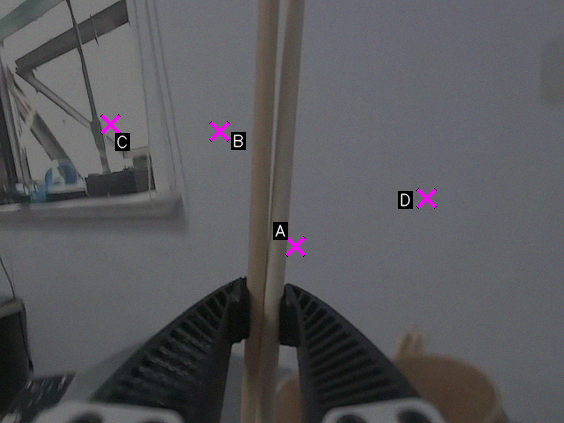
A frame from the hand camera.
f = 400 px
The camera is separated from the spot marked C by 88 centimetres.
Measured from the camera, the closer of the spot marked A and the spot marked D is the spot marked D.
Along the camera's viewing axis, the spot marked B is 60 centimetres out.
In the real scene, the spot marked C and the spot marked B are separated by 40 centimetres, point to point.
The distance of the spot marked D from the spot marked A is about 20 centimetres.
